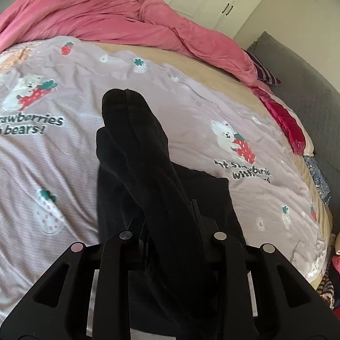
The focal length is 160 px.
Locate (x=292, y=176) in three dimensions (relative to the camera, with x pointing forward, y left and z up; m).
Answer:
(0.526, -0.506, -0.027)

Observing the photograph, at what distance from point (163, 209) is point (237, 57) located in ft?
3.745

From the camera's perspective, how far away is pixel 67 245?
6.77 inches

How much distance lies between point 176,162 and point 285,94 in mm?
1452

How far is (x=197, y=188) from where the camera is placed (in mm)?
292

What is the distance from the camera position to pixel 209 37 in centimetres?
73.5

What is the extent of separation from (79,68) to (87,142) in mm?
269

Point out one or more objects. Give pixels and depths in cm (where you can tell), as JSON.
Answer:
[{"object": "grey headboard", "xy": [329, 104]}, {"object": "pink duvet", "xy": [125, 23]}, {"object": "red garment", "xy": [284, 122], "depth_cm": 81.2}, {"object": "blue patterned cloth", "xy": [318, 180]}]

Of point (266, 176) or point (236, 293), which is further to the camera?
point (266, 176)

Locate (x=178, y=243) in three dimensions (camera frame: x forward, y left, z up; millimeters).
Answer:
(74, -4, -37)

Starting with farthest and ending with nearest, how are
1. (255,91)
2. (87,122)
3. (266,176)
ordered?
(255,91), (266,176), (87,122)

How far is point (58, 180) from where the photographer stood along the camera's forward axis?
207 mm

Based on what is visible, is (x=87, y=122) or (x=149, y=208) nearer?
(x=149, y=208)

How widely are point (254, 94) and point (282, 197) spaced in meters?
0.897

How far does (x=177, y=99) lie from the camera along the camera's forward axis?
17.32 inches

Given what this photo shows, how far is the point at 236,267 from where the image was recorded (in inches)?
2.24

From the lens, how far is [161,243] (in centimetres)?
7.6

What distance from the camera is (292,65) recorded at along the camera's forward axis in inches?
38.45
